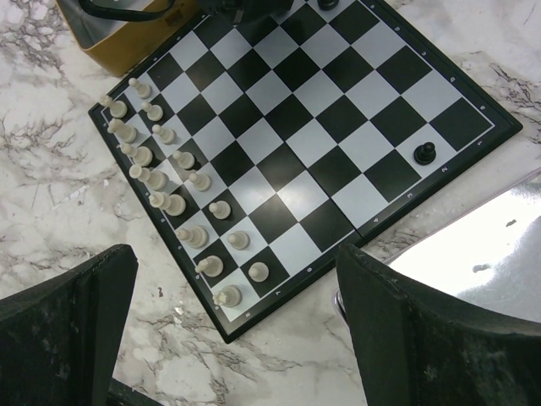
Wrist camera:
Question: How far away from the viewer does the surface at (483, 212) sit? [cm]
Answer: 28.5 cm.

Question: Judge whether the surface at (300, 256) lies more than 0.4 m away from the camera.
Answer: No

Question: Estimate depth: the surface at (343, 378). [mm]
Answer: It's 293 mm away.

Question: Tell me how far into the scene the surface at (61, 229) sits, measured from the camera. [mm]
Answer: Roughly 384 mm.

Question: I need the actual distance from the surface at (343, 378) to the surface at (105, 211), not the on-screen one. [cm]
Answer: My estimate is 27.8 cm.

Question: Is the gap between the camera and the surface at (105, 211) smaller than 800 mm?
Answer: Yes

